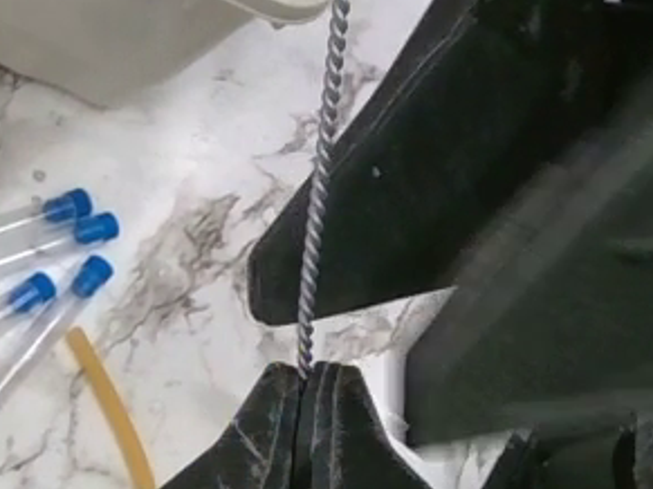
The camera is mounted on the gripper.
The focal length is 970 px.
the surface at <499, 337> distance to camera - 0.122 m.
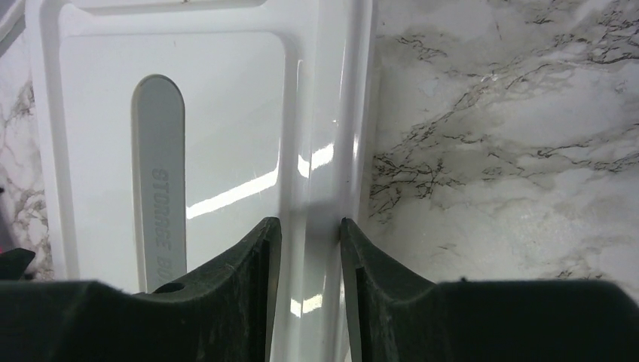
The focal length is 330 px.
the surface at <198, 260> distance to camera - 0.181 m.
